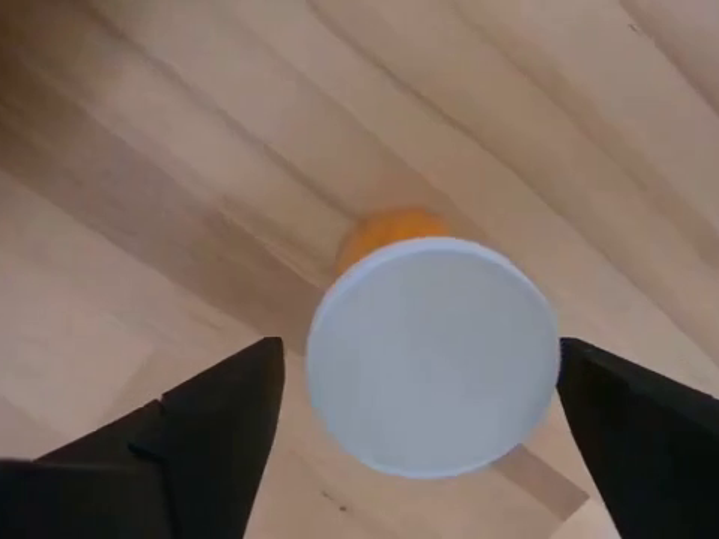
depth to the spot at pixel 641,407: 7.5 cm
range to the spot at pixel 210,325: 15.5 cm
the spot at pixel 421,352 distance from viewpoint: 8.6 cm
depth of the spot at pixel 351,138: 14.1 cm
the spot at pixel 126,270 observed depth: 15.0 cm
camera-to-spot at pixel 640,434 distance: 7.6 cm
